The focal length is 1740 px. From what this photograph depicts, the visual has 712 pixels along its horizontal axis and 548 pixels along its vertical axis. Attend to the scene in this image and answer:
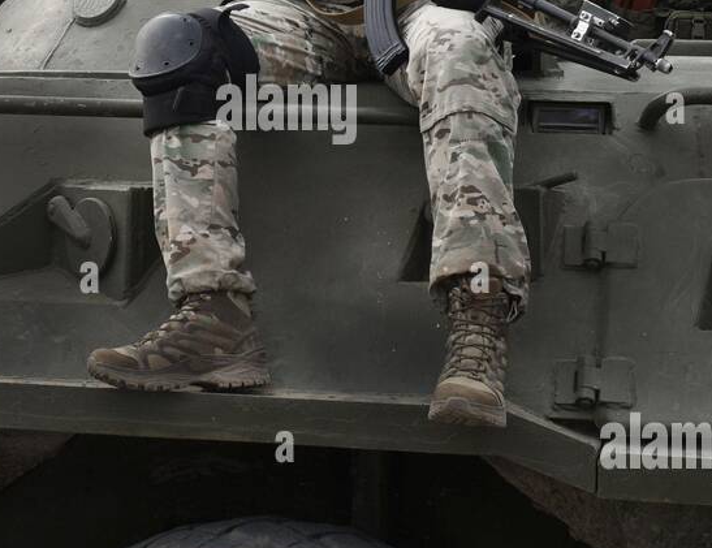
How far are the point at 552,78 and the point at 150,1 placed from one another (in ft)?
5.16

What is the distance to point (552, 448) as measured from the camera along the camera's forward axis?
13.9 feet

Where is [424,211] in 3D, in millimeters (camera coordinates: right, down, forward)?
(185, -169, 4697)

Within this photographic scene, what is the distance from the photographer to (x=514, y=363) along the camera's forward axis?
14.7 feet

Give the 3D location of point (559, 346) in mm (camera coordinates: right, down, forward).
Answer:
(520, 186, 4508)

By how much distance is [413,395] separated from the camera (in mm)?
4426

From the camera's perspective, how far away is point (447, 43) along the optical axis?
454 cm

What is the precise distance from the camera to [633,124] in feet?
15.8

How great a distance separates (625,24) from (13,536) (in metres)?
2.21

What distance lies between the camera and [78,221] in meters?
4.70

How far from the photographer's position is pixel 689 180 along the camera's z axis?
15.3 ft

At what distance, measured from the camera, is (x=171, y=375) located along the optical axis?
4352 mm

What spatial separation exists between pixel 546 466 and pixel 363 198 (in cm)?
95

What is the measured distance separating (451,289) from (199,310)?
0.65m

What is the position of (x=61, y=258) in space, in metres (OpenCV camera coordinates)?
(-0.81, -0.04, 4.78)

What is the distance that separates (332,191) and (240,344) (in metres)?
0.56

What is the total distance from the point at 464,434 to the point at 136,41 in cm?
176

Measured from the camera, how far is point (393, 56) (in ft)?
15.4
